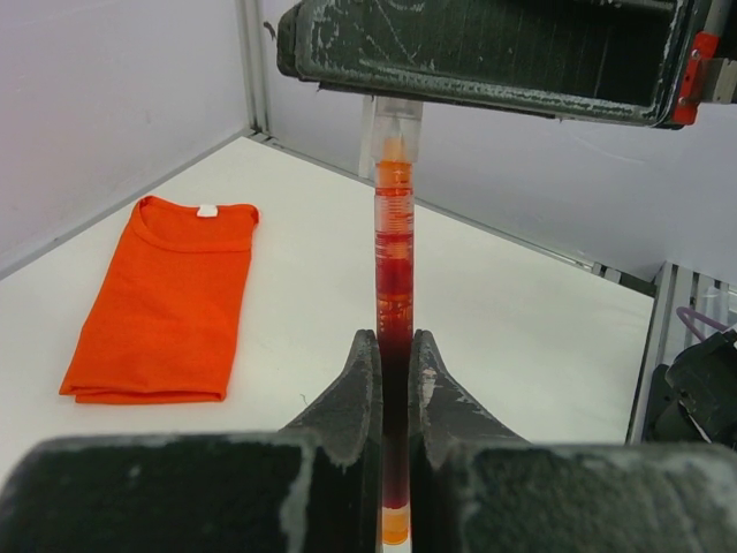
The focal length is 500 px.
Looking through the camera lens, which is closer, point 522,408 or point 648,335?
point 522,408

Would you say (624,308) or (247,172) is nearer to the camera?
(624,308)

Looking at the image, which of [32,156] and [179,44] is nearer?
[32,156]

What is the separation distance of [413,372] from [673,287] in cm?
67.4

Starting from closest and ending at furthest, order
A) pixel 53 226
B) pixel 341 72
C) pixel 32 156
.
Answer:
1. pixel 341 72
2. pixel 32 156
3. pixel 53 226

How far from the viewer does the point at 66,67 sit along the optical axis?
0.605 meters

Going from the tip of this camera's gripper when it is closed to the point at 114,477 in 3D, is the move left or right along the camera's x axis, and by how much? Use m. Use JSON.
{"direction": "left", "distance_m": 0.027}

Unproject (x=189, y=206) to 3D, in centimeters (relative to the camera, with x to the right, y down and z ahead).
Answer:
(-23.4, -9.2, 67.4)

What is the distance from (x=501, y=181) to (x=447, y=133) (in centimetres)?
11.0

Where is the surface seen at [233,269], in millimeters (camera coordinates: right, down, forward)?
(-162, -9, 615)

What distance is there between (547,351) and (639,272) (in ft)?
0.866

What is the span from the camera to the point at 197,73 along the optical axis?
774 millimetres

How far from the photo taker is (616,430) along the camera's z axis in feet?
1.637

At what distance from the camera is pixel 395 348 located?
126mm

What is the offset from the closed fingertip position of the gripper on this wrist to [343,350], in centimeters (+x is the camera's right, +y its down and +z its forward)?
(-3.6, 6.4, 40.8)

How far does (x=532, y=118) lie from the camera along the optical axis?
0.669m

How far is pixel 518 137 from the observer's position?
695mm

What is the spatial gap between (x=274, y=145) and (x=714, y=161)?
67.4 centimetres

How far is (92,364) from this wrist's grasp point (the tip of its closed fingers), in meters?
0.456

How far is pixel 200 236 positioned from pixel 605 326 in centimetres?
51.9

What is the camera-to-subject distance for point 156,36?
2.259ft

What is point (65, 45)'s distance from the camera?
59.4cm

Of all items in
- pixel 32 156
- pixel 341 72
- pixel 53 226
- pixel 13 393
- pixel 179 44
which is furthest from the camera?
pixel 179 44

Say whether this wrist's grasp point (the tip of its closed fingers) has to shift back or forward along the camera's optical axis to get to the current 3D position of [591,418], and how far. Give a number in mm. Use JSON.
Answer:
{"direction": "forward", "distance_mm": 358}

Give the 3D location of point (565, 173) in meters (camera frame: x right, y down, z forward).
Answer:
(0.282, -0.147, 0.690)

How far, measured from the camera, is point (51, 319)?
0.569m

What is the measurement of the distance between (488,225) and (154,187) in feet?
1.706
